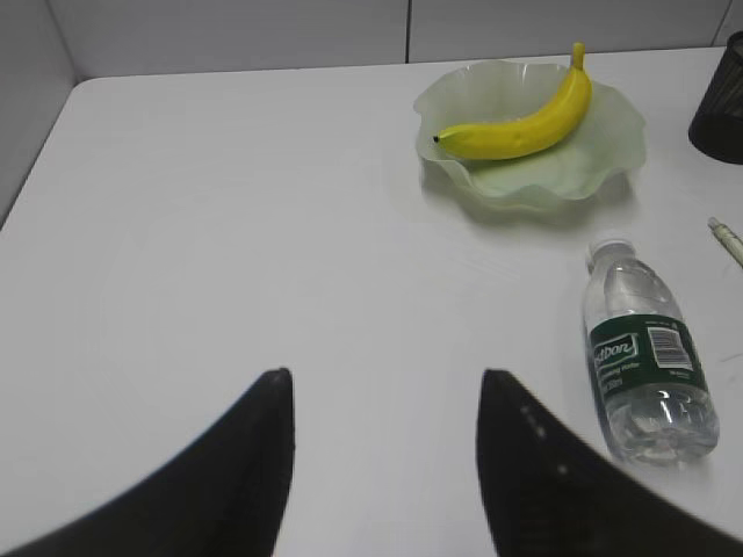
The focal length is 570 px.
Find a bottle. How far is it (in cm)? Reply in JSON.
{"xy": [662, 418], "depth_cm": 32.8}
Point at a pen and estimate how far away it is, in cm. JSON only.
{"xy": [726, 237], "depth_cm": 48.7}
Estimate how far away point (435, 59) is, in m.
0.71
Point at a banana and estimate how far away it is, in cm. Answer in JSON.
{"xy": [499, 139], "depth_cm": 53.8}
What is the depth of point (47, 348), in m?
0.42
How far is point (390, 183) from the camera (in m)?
0.55
